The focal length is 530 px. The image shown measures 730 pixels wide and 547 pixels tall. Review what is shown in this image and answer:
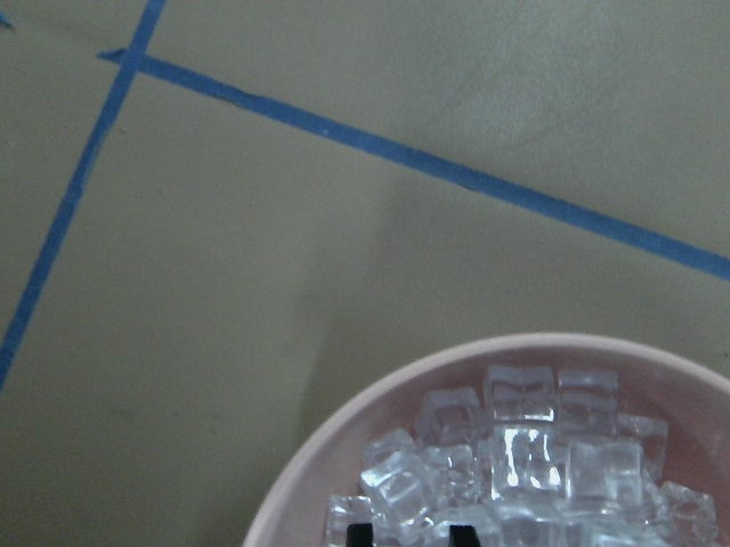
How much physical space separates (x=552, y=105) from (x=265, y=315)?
17.9cm

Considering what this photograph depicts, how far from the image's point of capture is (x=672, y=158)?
25.8 centimetres

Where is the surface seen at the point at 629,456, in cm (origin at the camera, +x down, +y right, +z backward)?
(6.7, 9.5, -19.0)

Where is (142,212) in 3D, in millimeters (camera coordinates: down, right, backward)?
(-31, -117, -276)

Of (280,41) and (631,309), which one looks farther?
(280,41)

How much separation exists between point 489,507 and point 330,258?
134 millimetres

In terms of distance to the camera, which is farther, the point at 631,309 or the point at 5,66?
the point at 5,66

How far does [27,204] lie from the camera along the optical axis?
0.281 meters

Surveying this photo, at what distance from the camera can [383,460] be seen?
0.206 meters

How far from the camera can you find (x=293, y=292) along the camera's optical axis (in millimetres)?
266

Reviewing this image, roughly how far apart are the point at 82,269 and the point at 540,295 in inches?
9.22

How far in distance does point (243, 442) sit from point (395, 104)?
7.37 inches

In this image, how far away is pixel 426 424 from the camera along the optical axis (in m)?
0.211

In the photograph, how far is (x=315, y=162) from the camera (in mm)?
271

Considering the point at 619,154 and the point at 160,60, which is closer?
the point at 619,154

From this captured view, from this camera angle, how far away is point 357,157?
0.270m

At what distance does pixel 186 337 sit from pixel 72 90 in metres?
0.149

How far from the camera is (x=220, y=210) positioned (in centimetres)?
27.3

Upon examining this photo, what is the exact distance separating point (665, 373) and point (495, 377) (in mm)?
54

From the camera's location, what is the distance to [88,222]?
27.8cm

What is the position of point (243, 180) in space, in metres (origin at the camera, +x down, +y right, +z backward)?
(-0.047, -0.064, -0.274)
